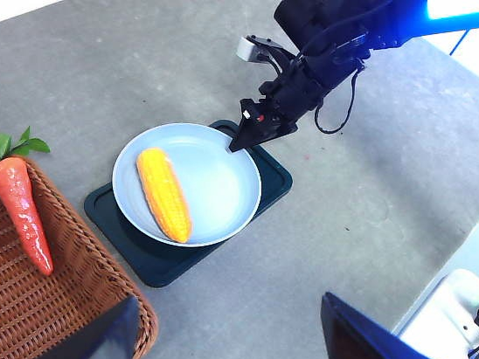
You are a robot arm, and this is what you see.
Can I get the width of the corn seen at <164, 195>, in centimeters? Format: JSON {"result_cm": 4.8}
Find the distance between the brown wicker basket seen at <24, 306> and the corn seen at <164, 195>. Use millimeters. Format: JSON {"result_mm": 204}
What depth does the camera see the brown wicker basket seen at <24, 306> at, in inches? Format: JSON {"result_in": 17.5}
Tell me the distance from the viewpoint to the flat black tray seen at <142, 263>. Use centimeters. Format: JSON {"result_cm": 50.0}
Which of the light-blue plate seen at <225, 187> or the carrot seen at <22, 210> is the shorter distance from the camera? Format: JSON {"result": "carrot"}
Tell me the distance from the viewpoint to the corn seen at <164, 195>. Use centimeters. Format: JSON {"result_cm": 51.7}
